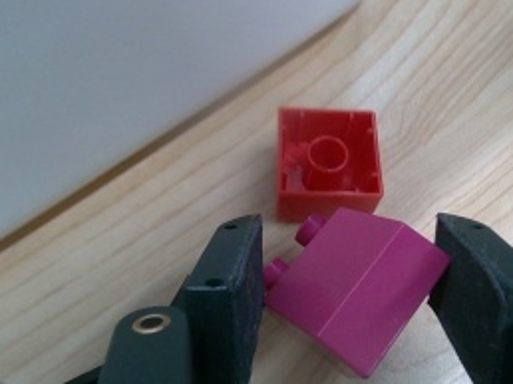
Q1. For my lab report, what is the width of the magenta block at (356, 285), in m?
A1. approx. 0.031 meters

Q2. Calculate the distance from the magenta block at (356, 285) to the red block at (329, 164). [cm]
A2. approx. 5.5 centimeters

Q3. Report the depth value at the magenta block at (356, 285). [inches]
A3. approx. 3.5 inches

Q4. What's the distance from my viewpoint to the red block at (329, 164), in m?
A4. approx. 0.134 meters

